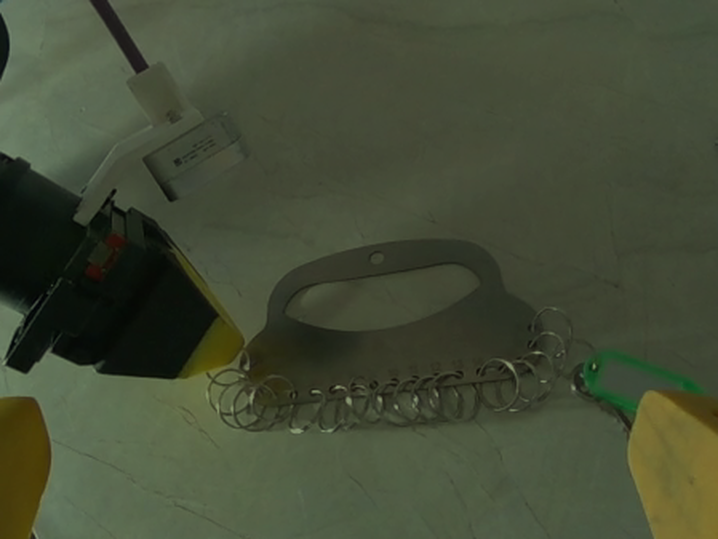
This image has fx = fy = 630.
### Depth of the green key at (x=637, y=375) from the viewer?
26.9 cm

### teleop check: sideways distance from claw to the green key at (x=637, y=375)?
right by 13.1 cm

